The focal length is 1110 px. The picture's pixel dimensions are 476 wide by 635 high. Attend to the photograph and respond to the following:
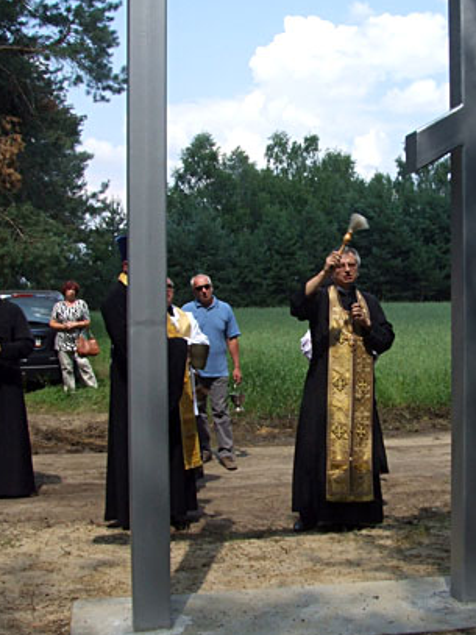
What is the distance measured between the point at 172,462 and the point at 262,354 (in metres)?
14.9

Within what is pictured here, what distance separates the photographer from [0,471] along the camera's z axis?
9.60 m

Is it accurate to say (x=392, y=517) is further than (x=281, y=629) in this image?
Yes

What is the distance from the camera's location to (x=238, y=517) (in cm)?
860

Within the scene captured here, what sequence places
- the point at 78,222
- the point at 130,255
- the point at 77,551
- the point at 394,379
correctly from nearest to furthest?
the point at 130,255
the point at 77,551
the point at 394,379
the point at 78,222

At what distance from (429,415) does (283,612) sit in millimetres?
10578

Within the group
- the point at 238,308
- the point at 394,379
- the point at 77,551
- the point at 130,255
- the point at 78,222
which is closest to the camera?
the point at 130,255

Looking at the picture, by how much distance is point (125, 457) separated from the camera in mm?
7495

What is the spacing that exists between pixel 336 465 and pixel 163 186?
10.2 ft

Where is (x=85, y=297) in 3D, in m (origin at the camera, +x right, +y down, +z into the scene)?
(-5.54, -0.74, 41.00)

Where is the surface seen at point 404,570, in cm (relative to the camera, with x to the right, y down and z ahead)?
(98, 149, 652)

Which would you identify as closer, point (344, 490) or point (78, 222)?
point (344, 490)

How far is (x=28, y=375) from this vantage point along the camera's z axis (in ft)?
60.2

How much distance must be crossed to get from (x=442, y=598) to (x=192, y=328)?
4.50 m

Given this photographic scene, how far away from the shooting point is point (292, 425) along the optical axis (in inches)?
589

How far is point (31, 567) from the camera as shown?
6.76 metres

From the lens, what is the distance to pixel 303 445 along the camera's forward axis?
7.85 m

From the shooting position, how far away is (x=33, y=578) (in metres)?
6.48

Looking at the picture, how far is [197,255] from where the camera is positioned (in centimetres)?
6029

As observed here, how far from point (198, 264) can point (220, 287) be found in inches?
68.4

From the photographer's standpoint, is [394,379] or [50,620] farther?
[394,379]

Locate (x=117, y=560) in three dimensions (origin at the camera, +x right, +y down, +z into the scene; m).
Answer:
(-0.73, 1.49, 6.89)

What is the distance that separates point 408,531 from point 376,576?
1.41 m
